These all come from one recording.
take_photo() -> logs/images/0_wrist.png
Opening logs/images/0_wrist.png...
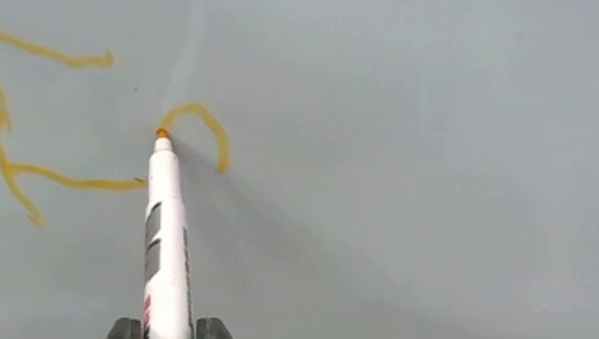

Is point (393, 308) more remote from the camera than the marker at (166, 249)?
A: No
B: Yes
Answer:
B: Yes
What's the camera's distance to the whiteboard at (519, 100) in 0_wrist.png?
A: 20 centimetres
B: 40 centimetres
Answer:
A: 20 centimetres
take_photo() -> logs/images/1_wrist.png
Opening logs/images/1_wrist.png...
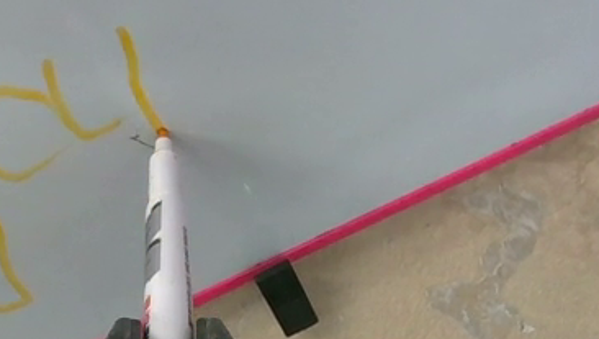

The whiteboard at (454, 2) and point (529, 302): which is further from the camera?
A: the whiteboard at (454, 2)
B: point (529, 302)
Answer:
B: point (529, 302)
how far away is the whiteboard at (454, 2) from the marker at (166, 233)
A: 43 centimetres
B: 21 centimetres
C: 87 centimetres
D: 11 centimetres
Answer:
D: 11 centimetres
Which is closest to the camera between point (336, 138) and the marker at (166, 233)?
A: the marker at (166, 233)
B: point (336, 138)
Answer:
A: the marker at (166, 233)
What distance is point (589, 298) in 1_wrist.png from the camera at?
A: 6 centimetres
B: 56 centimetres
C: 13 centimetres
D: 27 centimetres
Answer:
D: 27 centimetres
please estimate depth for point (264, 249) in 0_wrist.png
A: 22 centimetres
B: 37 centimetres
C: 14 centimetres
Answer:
A: 22 centimetres
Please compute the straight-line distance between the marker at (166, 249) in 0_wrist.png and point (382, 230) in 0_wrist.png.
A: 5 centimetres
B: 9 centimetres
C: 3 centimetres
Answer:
B: 9 centimetres
